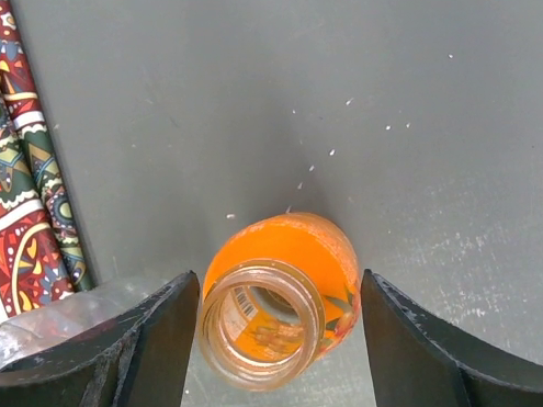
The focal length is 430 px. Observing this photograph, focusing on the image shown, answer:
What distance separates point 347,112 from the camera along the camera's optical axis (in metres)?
0.235

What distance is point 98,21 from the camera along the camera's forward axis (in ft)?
0.849

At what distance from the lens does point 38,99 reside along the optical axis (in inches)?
10.40

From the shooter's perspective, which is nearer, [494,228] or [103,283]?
[494,228]

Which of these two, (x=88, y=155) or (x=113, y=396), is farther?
(x=88, y=155)

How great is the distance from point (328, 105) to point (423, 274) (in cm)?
10.6

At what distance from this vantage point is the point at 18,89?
260mm

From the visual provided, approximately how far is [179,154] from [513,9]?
19.5cm

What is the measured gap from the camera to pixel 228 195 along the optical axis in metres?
0.247

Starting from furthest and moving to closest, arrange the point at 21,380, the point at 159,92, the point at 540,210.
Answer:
1. the point at 159,92
2. the point at 540,210
3. the point at 21,380

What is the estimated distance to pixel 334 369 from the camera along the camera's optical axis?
23.8 centimetres

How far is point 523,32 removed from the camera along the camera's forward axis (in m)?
0.219

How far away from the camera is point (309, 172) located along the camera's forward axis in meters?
0.239

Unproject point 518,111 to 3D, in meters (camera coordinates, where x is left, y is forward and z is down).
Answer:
(-0.129, 0.219, -0.048)

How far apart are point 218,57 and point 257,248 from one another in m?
0.140

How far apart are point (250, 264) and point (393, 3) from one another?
171 millimetres

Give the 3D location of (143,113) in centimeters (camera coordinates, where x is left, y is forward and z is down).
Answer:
(7.4, 25.5, -5.2)

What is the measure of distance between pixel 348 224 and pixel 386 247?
0.024 meters

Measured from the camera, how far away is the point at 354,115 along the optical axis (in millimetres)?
234

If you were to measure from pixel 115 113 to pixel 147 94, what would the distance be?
22mm

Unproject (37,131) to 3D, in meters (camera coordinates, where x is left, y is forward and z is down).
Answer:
(0.137, 0.259, -0.042)

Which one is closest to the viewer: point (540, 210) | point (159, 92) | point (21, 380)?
point (21, 380)

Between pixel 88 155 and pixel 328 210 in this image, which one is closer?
pixel 328 210
